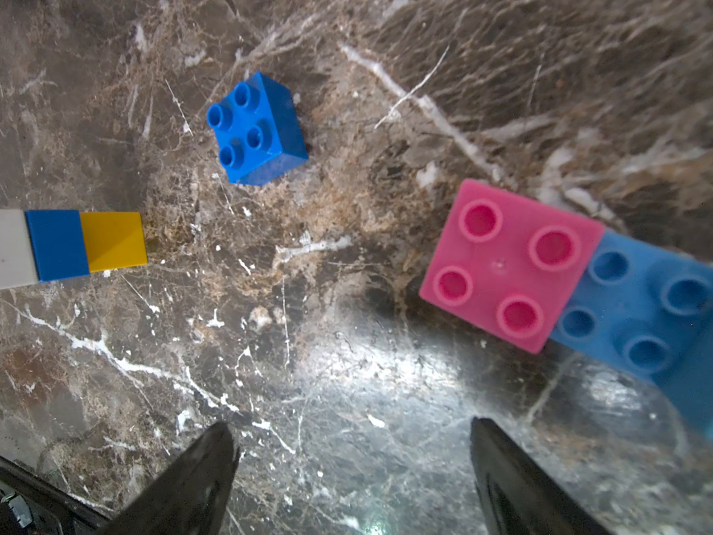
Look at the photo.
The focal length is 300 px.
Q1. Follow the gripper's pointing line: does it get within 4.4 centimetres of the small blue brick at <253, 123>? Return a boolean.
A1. false

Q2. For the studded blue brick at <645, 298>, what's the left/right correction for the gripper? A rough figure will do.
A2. right: 8 centimetres

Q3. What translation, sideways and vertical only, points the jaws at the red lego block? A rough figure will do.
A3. right: 4 centimetres, up: 6 centimetres

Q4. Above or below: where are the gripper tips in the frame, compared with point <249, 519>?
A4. above

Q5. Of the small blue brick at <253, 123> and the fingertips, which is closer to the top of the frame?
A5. the small blue brick at <253, 123>

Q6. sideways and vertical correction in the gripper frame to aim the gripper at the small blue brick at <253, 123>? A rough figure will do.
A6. left: 4 centimetres, up: 8 centimetres

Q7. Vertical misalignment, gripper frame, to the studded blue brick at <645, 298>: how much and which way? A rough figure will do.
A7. up: 5 centimetres

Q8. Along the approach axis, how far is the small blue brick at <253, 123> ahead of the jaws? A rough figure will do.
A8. 7 centimetres

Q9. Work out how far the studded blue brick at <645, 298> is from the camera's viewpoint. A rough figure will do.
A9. 8 centimetres

